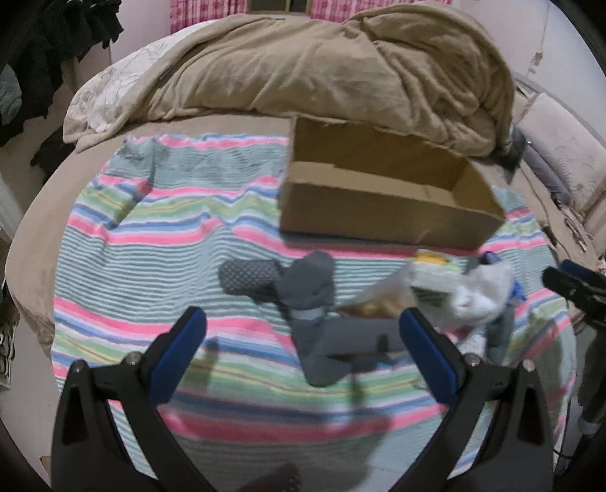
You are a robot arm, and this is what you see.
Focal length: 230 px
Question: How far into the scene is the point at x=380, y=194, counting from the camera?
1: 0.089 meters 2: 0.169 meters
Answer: 2

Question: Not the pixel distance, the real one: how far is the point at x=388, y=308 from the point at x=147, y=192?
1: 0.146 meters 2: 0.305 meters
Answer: 2

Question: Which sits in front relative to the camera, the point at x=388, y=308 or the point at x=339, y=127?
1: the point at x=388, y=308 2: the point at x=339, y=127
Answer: 1

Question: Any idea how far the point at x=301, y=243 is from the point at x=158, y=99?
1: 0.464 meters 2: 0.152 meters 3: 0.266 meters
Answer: 1

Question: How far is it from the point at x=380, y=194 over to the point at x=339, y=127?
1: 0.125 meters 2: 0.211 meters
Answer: 1

